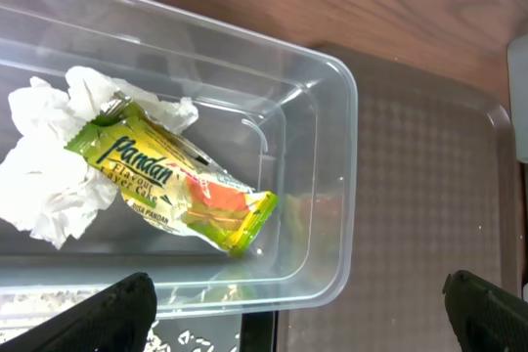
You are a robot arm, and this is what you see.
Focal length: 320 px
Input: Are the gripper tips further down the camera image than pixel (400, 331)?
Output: no
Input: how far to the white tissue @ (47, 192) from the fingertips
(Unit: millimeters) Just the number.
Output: 165
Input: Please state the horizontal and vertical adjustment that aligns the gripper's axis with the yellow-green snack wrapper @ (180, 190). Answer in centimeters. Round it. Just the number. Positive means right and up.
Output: [-8, -3]
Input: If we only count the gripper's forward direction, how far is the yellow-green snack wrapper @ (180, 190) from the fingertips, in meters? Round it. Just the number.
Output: 0.11
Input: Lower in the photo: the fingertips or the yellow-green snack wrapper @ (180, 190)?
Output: the fingertips
